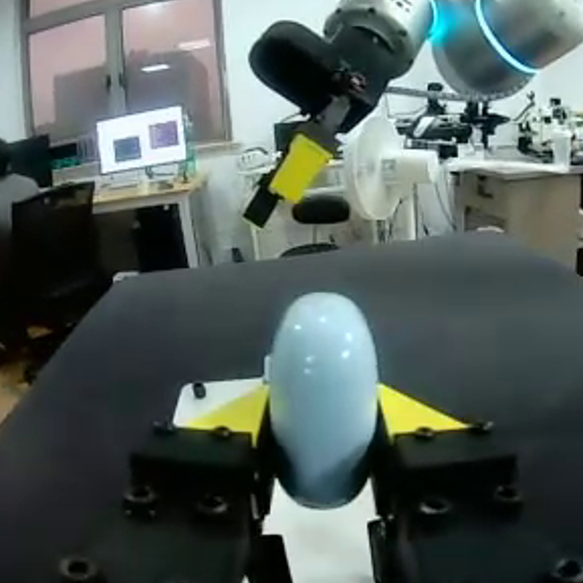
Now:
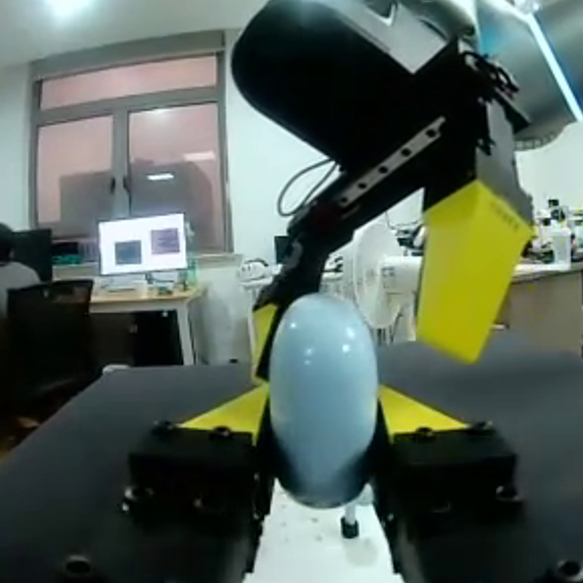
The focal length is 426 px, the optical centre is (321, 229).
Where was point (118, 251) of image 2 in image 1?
[116, 148]
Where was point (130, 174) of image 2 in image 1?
[125, 71]
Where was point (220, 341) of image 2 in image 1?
[222, 230]
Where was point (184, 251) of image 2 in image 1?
[183, 143]
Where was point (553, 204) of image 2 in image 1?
[555, 103]
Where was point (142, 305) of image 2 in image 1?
[143, 201]
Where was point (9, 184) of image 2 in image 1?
[1, 93]
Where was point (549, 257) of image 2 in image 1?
[549, 156]
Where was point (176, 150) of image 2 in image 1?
[171, 39]
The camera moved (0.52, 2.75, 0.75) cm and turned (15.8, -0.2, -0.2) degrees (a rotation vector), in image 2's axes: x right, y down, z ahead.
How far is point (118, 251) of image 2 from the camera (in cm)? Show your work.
In image 1: (116, 148)
Lens distortion: too large to triangulate
Depth by eye ≈ 229.9 cm
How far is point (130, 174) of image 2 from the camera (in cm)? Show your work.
In image 1: (125, 71)
Lens distortion: too large to triangulate
Depth by eye ≈ 284.3 cm
